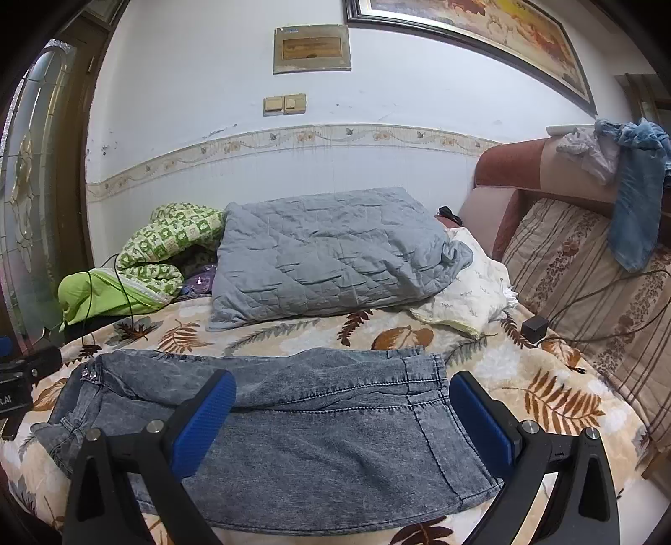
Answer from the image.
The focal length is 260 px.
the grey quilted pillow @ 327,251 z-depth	60.0 centimetres.
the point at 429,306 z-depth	58.1 centimetres.
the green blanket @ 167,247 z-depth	62.6 centimetres.
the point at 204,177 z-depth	88.3 centimetres.
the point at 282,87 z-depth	78.7 centimetres.
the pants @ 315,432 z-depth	27.6 centimetres.
